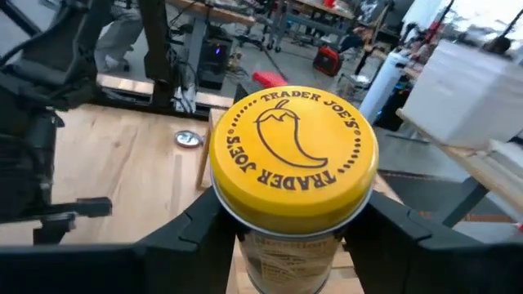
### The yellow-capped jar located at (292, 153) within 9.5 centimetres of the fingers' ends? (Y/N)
Y.

